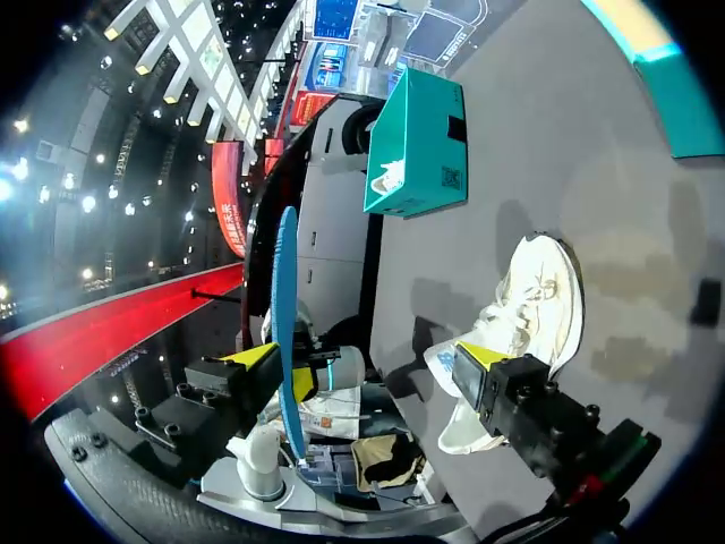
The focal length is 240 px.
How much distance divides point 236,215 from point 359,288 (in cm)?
391.3

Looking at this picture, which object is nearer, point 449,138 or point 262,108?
point 449,138

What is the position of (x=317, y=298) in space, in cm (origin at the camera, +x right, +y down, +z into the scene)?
(-55.1, 41.4, 260.2)

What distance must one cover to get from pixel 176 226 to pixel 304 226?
13.596ft

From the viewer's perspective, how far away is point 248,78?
4869mm

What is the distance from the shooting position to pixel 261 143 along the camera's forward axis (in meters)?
5.263

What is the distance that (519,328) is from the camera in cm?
19.8

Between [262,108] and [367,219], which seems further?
[262,108]

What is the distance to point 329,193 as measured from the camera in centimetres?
255.8

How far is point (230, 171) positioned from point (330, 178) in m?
3.780

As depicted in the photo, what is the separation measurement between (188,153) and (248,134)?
67.68 inches

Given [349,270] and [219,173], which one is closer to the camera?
[349,270]

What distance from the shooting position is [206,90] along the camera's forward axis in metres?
3.903

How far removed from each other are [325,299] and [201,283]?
4.395 m

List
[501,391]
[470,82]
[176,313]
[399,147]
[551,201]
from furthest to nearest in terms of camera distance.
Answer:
1. [176,313]
2. [399,147]
3. [470,82]
4. [551,201]
5. [501,391]

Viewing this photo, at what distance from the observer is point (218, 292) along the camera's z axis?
5266mm

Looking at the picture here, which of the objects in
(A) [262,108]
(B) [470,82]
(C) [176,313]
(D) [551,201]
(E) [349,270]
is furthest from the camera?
(A) [262,108]

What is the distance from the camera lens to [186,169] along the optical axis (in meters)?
4.316

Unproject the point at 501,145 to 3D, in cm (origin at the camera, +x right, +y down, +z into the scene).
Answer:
(22.8, -19.7, 33.0)

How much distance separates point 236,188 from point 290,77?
3742 millimetres

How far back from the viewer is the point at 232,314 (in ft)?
17.009

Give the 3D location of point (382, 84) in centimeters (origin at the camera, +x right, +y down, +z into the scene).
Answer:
(31.1, -372.3, 407.4)

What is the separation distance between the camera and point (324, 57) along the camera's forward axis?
481.7 centimetres
